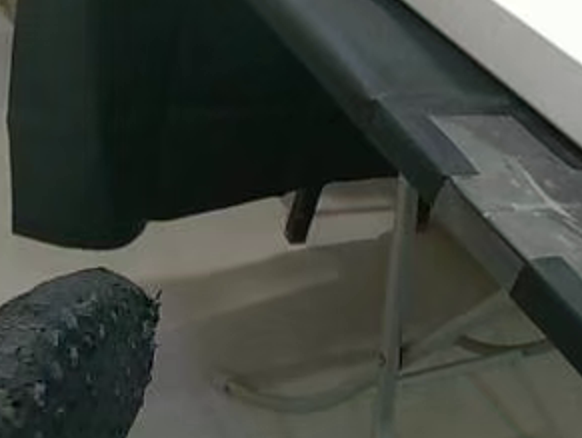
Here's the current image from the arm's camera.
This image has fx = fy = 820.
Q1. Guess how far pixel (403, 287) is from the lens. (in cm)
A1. Approximately 75.9 centimetres.

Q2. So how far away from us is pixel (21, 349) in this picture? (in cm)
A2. Around 7.6 centimetres.

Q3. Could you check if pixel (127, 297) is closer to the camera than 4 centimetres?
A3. no

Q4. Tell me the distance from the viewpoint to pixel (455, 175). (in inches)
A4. The depth is 14.4 inches.

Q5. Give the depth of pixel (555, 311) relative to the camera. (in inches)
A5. 12.0 inches or so.

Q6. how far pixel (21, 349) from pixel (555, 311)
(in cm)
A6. Just about 26.3 centimetres.

